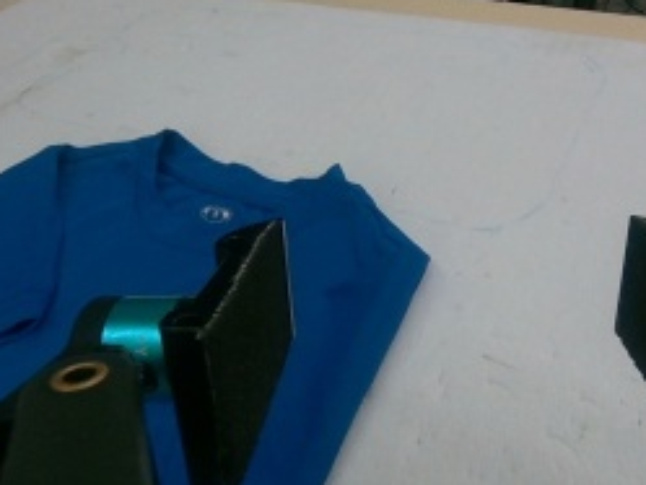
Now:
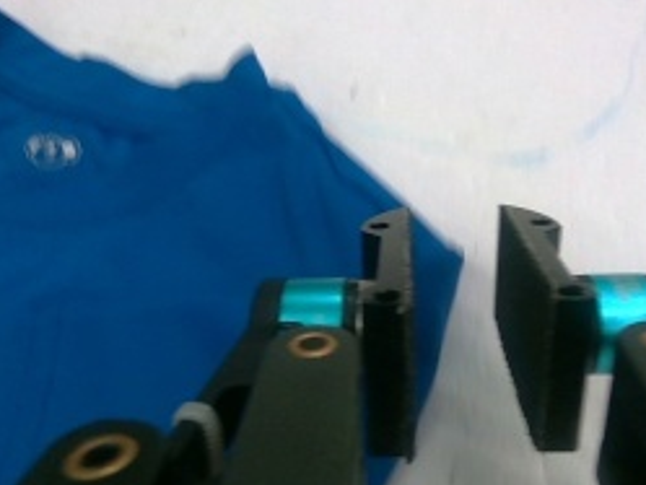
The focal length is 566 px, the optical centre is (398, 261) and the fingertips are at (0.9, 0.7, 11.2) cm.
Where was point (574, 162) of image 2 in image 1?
[516, 233]
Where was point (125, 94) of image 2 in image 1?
[256, 185]
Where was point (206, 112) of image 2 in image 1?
[307, 196]
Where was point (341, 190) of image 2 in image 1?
[386, 241]
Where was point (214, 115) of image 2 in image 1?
[312, 198]
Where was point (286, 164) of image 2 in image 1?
[357, 224]
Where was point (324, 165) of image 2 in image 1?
[377, 227]
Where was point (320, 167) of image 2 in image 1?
[375, 228]
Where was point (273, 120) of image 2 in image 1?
[349, 201]
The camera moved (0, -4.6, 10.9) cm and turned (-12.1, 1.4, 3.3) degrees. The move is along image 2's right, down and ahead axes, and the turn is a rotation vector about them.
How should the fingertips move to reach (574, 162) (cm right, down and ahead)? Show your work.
Same point in image 1: (516, 233)
Lens distortion: small
With the camera's turn undone = (516, 233) rotated by (12.1, -1.4, -3.3) degrees = (500, 104)
Shift in x = 500 - 574 = -74 px
Pixels from centre = 500 - 398 = 102 px
Depth = (focal length × move right - pixels from centre × move ahead) / shift = (566 × 0 - 102 × 10.9) / (-74) = (0 - 1111.8) / (-74) = -1111.8 / (-74) = 15.0 cm
Right of the camera = (x - centre x) × depth / focal length = (574 - 398) × 15.0 / 566 = 4.7 cm
Down from the camera = (y - centre y) × depth / focal length = (162 - 261) × 15.0 / 566 = -2.6 cm
From the fingertips = (right, down, depth) - fingertips = (4.7, -2.6, 15.0) - (0.9, 0.7, 11.2) = (3.8, -3.3, 3.8) cm
Between the fingers? no
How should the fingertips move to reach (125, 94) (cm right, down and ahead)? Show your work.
Same point in image 1: (256, 185)
Lens distortion: small
With the camera's turn undone = (256, 185) rotated by (12.1, -1.4, -3.3) degrees = (225, 66)
Shift in x = 225 - 125 = 100 px
Pixels from centre = 225 - 398 = -173 px
Depth = (focal length × move right - pixels from centre × move ahead) / shift = (566 × 0 - (-173) × 10.9) / 100 = (0 - (-1885.7)) / 100 = 1885.7 / 100 = 18.9 cm
Right of the camera = (x - centre x) × depth / focal length = (125 - 398) × 18.9 / 566 = -9.1 cm
Down from the camera = (y - centre y) × depth / focal length = (94 - 261) × 18.9 / 566 = -5.6 cm
From the fingertips = (right, down, depth) - fingertips = (-9.1, -5.6, 18.9) - (0.9, 0.7, 11.2) = (-10.0, -6.3, 7.7) cm
Between the fingers? no
